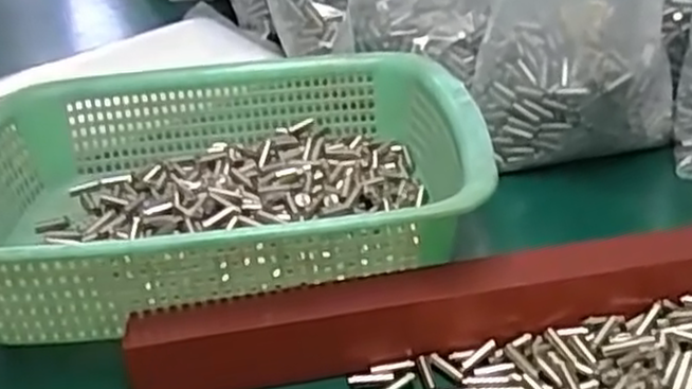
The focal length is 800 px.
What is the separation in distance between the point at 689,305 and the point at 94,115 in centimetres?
38.7

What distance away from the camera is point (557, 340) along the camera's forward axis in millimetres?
385

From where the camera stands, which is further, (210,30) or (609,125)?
(210,30)

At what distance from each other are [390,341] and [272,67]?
9.29 inches

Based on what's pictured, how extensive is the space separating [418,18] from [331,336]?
281 millimetres

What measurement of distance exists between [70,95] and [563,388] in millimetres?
364

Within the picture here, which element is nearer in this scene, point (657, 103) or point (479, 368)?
point (479, 368)

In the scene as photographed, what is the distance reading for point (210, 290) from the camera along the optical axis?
0.390 meters

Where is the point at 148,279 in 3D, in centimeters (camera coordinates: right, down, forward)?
(-9.3, 4.0, 38.2)

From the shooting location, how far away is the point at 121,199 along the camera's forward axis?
0.520 m

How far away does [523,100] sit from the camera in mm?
506

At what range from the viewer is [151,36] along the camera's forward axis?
2.469 feet

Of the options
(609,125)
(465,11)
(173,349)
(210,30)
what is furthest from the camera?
(210,30)

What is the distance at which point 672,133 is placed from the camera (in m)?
0.540

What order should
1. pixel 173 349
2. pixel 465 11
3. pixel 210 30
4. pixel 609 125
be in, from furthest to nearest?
1. pixel 210 30
2. pixel 465 11
3. pixel 609 125
4. pixel 173 349

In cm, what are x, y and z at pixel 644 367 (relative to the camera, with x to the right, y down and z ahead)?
(13.3, 7.7, 35.5)

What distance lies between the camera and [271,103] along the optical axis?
0.554m

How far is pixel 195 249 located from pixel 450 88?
195 mm

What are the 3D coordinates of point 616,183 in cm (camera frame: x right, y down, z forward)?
(18.1, -0.7, 52.8)

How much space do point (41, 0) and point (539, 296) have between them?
1.444m

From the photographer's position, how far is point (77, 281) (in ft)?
1.244

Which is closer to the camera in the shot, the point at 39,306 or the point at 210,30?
the point at 39,306

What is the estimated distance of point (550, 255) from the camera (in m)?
0.392
